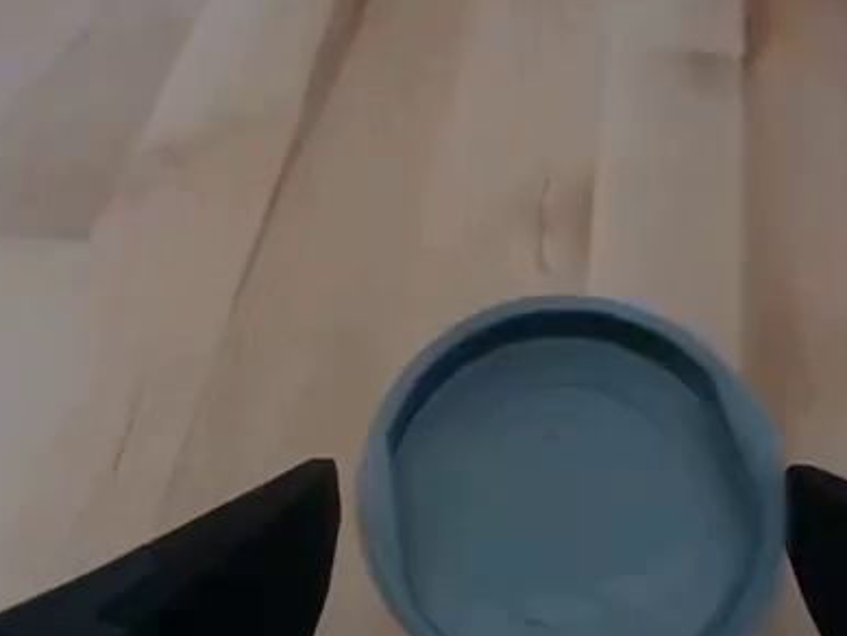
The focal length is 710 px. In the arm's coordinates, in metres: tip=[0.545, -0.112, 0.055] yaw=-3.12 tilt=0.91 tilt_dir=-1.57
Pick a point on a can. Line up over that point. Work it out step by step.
Can: pixel (571, 499)
Where the gripper would land: (577, 503)
Error right in the picture: about 0.000 m
Error up in the picture: about 0.001 m
Picture right, in the arm's axes = (cos(yaw), sin(yaw)) = (cos(-3.12), sin(-3.12)) = (-1.000, -0.022)
Picture up, in the arm's axes = (-sin(yaw), cos(yaw)) = (0.022, -1.000)
Move = error right * picture right + error up * picture up = 0.000 * (-1.000, -0.022) + 0.001 * (0.022, -1.000) = (0.000, -0.001) m
New position = tip + move = (0.545, -0.112) + (0.000, -0.001) = (0.545, -0.113) m
Length of the move = sqrt(0.000^2 + (-0.001)^2) = 0.001 m
Lined up before the move (within 0.02 m)? 0.001 < 0.02, so yes
